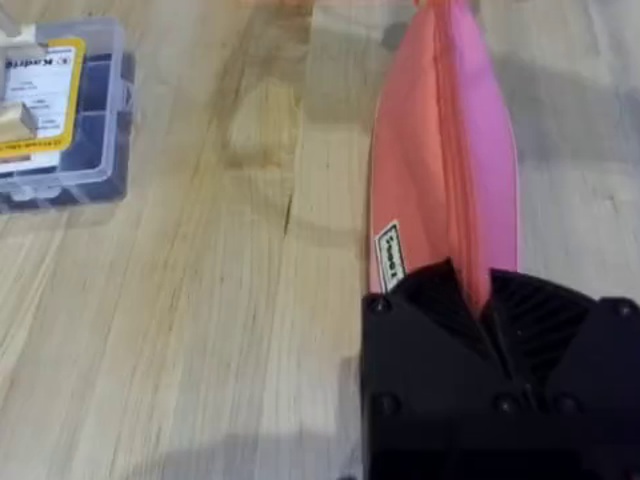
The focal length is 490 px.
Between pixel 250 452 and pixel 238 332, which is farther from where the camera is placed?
pixel 238 332

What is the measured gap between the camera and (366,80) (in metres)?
0.364

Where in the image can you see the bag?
(444, 147)

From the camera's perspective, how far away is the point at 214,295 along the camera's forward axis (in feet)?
0.952

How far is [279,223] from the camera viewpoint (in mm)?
310

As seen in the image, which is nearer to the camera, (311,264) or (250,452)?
(250,452)

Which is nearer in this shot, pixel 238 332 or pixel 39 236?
pixel 238 332

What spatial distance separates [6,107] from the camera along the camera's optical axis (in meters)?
0.294

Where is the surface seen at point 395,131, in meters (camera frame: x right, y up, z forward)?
(0.038, 0.054, 0.239)

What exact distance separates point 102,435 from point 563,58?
15.81 inches

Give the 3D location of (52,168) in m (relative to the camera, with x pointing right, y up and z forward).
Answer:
(-0.154, 0.041, 0.293)

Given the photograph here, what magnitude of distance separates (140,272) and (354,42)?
236 millimetres

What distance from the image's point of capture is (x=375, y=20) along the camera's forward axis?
0.394 meters

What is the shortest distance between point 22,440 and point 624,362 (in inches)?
10.99

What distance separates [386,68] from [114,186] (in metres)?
0.210

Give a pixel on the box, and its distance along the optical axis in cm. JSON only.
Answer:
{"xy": [94, 131], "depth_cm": 30.7}

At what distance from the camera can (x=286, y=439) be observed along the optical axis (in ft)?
0.823

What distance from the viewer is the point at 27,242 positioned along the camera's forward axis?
315 mm

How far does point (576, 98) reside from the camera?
1.140ft
